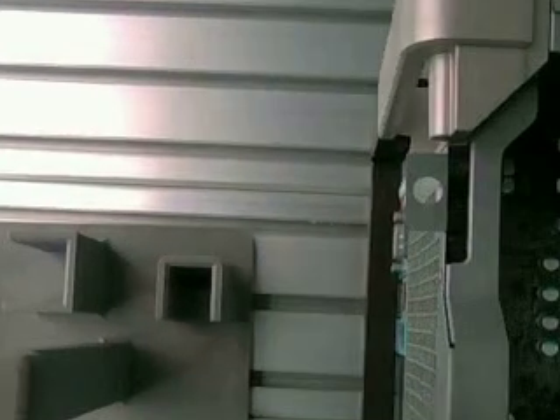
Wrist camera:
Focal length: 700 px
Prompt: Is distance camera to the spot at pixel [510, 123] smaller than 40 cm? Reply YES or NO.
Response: YES

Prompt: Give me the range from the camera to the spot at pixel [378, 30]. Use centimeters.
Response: 38.1 cm

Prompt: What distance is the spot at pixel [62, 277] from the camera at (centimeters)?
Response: 36.5 cm

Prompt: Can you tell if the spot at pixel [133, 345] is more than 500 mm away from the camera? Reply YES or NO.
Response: NO

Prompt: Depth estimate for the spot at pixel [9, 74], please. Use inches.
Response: 15.4 in

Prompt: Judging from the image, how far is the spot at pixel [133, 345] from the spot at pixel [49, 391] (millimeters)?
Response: 114 mm

